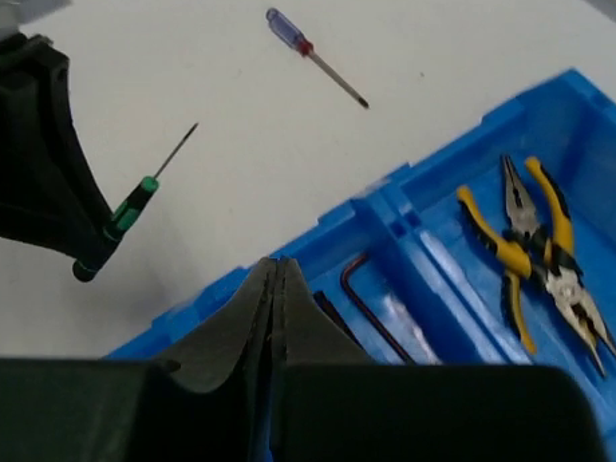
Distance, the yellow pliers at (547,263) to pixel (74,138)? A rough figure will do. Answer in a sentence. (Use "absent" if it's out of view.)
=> The real-world distance between the yellow pliers at (547,263) and pixel (74,138) is approximately 332 mm.
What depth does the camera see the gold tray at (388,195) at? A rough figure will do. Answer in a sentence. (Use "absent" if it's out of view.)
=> absent
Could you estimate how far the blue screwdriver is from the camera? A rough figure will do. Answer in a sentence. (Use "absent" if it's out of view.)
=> Judging by eye, the blue screwdriver is 542 mm from the camera.
